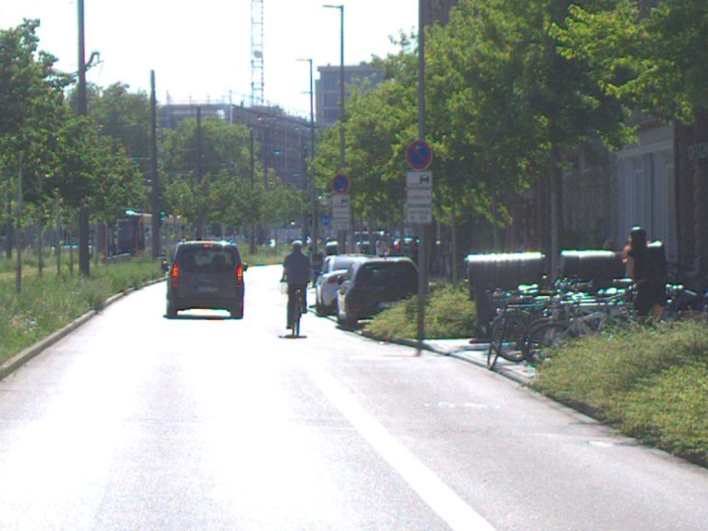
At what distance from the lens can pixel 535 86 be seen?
57.1m

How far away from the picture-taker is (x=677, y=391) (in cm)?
2861

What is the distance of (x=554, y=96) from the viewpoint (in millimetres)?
54527

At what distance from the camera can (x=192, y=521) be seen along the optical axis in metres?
18.4

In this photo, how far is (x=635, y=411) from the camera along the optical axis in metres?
29.6

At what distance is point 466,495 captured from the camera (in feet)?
68.7

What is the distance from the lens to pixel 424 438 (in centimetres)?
2728

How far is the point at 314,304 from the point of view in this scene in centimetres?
6136

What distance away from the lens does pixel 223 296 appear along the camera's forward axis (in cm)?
7425
